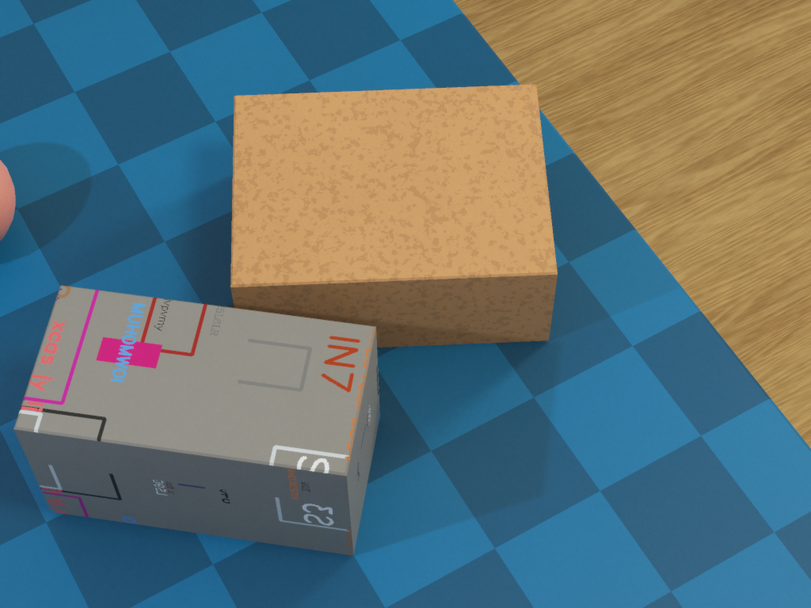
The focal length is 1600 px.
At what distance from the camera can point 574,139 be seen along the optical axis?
1831mm

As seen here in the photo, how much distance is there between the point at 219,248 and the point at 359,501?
0.149 m

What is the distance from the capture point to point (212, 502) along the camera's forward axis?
62.1 cm

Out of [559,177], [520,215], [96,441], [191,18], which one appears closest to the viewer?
[96,441]

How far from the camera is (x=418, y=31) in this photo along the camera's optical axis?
2.601ft

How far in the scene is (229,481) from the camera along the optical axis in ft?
1.975

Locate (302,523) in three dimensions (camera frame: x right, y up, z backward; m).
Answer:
(-0.040, -0.086, -0.624)

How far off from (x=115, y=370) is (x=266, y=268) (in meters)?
0.082

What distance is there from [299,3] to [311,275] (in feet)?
0.676

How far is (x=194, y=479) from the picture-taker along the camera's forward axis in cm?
60.5

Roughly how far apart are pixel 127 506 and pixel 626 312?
9.12 inches

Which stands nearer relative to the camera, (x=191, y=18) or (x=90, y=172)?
(x=90, y=172)

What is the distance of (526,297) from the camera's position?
2.183 feet

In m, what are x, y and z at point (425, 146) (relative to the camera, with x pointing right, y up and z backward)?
(0.009, 0.068, -0.686)

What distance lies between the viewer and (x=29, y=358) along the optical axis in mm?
694

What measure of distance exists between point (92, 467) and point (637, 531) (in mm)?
219

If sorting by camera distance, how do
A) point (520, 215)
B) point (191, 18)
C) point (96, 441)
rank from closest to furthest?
point (96, 441) → point (520, 215) → point (191, 18)

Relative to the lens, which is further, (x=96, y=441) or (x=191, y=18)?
(x=191, y=18)

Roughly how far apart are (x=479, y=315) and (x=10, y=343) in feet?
0.672

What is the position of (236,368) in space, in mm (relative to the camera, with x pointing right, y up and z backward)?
(-64, -24, -605)

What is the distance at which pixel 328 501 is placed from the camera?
0.603 meters

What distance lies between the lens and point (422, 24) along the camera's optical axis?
2.608 ft
